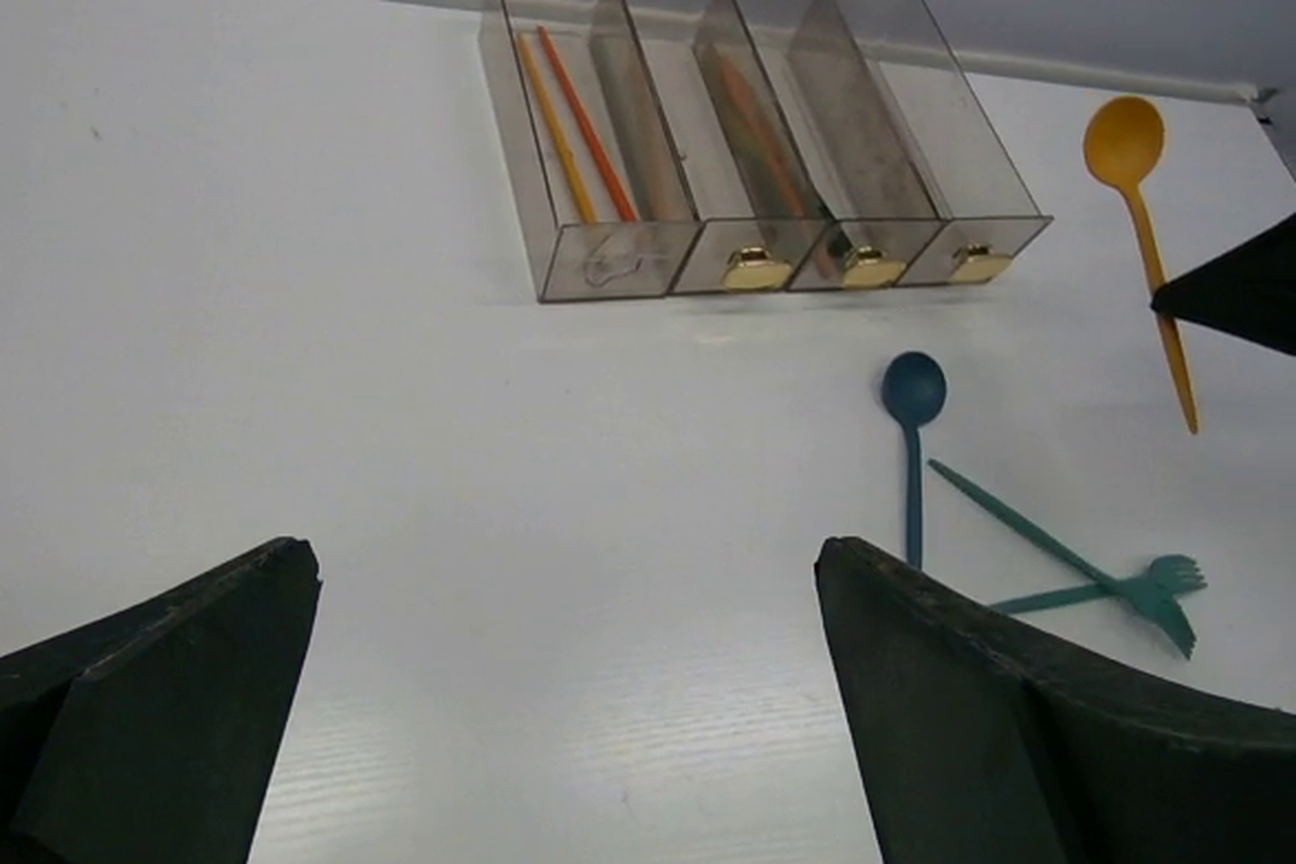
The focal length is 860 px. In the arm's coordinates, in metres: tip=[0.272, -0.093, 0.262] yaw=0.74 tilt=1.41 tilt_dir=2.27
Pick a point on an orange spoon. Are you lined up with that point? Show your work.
Orange spoon: at (1127, 128)
Where the gripper would land if lowered straight down: (451, 782)
Error right in the image ≈ 0.298 m
Error up in the image ≈ 0.292 m
Image right, in the arm's axes = (cos(yaw), sin(yaw)) = (cos(0.74), sin(0.74)) = (0.738, 0.674)
Image up, in the arm's axes = (-sin(yaw), cos(yaw)) = (-0.674, 0.738)
Move = error right * image right + error up * image up = 0.298 * (0.738, 0.674) + 0.292 * (-0.674, 0.738) = (0.023, 0.416) m
New position = tip + move = (0.272, -0.093) + (0.023, 0.416) = (0.295, 0.323) m
Length of the move = sqrt(0.023^2 + 0.416^2) = 0.417 m
Lined up (within 0.02 m)? 0.417 >= 0.02, so no
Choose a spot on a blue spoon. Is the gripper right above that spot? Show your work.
Blue spoon: at (912, 392)
Where the gripper would land if lowered straight down: (451, 782)
Error right in the image ≈ 0.246 m
Error up in the image ≈ 0.219 m
Image right, in the arm's axes = (cos(yaw), sin(yaw)) = (cos(0.74), sin(0.74)) = (0.738, 0.674)
Image up, in the arm's axes = (-sin(yaw), cos(yaw)) = (-0.674, 0.738)
Move = error right * image right + error up * image up = 0.246 * (0.738, 0.674) + 0.219 * (-0.674, 0.738) = (0.034, 0.327) m
New position = tip + move = (0.272, -0.093) + (0.034, 0.327) = (0.306, 0.234) m
Length of the move = sqrt(0.034^2 + 0.327^2) = 0.329 m
Lined up (within 0.02 m)? 0.329 >= 0.02, so no
